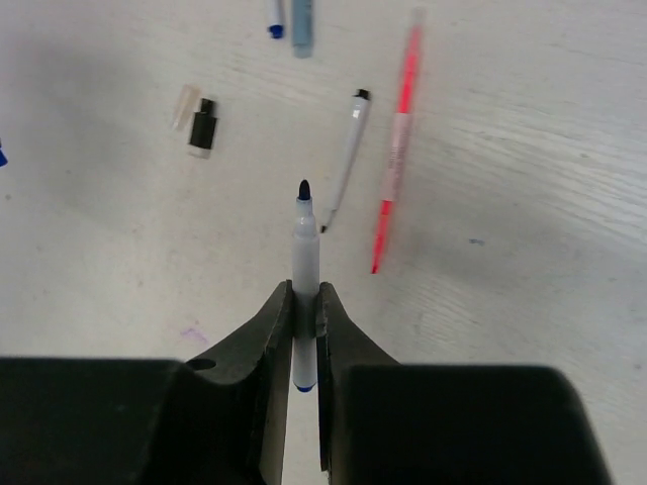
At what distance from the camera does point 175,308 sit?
323 mm

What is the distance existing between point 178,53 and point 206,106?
0.177 feet

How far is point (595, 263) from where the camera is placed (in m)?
0.194

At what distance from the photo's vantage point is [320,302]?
0.128 m

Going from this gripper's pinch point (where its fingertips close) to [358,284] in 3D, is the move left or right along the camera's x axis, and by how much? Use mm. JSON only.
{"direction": "right", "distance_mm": 28}

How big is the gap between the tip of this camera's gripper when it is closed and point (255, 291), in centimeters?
14.3

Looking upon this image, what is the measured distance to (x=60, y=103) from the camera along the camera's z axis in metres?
0.350

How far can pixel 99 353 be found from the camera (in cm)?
37.6

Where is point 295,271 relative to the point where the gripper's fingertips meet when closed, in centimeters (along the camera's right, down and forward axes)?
(-0.3, -0.9, -1.9)

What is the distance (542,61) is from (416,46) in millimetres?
64

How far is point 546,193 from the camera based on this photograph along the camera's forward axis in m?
0.199

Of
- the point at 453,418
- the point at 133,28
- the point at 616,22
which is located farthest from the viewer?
the point at 133,28

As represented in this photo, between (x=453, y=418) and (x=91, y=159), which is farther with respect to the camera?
(x=91, y=159)

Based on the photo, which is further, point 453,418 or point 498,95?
point 498,95

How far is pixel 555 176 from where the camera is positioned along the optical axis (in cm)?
19.6

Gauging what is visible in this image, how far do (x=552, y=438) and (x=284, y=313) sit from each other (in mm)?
89

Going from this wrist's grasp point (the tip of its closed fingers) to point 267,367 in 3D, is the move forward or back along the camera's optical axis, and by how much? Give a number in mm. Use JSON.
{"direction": "back", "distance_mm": 69}

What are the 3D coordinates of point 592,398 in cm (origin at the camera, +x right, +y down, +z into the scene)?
(13.9, 7.8, 20.2)

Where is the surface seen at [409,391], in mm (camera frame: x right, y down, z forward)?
(7, 12, 34)

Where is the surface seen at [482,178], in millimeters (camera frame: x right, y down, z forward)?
(85, -37, 211)

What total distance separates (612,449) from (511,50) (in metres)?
0.210

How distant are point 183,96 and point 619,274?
29.3cm

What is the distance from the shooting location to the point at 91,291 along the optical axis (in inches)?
14.49

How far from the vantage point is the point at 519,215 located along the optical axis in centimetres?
20.5

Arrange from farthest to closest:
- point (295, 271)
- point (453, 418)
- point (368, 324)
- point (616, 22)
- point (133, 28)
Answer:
point (133, 28), point (368, 324), point (616, 22), point (295, 271), point (453, 418)

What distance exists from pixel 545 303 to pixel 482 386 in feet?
0.658
